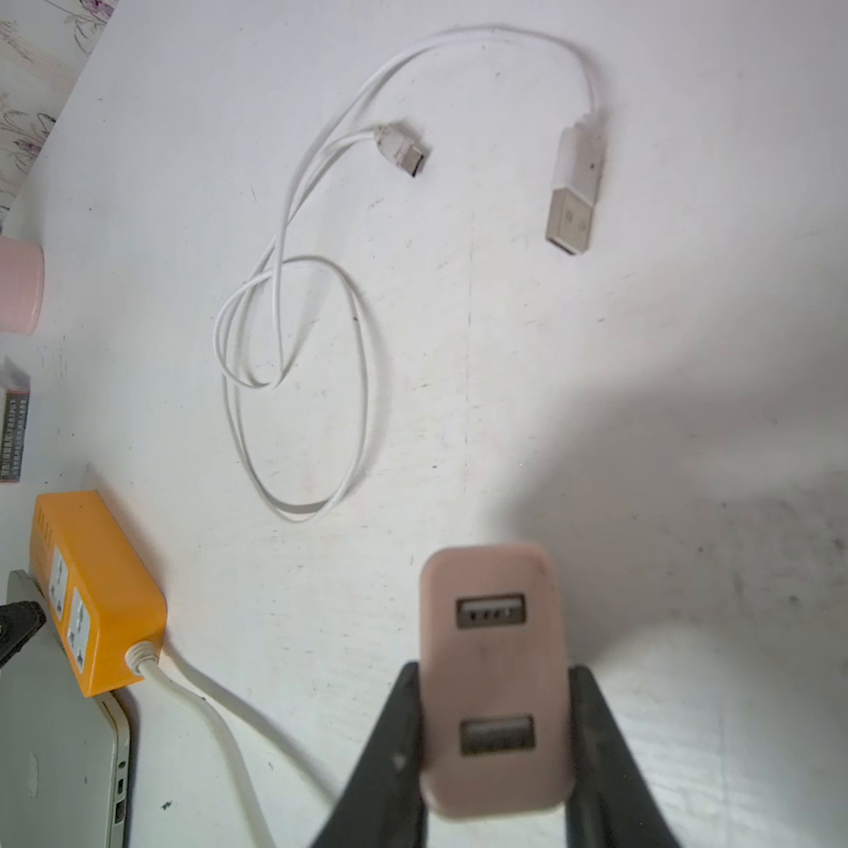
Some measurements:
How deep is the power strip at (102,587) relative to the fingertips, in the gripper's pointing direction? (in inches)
Around 5.2 in to go.
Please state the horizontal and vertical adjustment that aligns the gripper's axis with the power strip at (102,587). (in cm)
Move 21.6 cm to the left and 10.4 cm down.
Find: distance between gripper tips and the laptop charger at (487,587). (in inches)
About 0.9 in from the laptop charger at (487,587).
